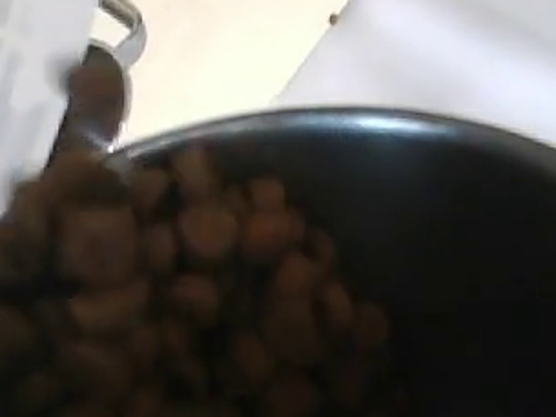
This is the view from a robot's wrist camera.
### Work out whether the point at x=112, y=124 or the point at x=150, y=195 is the more distant one. Answer in a sentence.
Seen from the camera, of the point at x=112, y=124 and the point at x=150, y=195 the further one is the point at x=112, y=124.

### am i right that the point at x=214, y=62 is further from camera than the point at x=55, y=61
True or false?
True.

### Depth check: is the point at x=272, y=64 in front of the point at x=234, y=173 from the camera's point of view? True or false?
False.

### Camera distance of the point at x=59, y=102? Answer in a sentence.
The distance from the camera to the point at x=59, y=102 is 5.2 in.

### If I drew a straight line from the point at x=55, y=61 to the point at x=234, y=173, how long would it be? Answer in a sentence.
As the crow flies, the point at x=55, y=61 to the point at x=234, y=173 is 1.4 in.

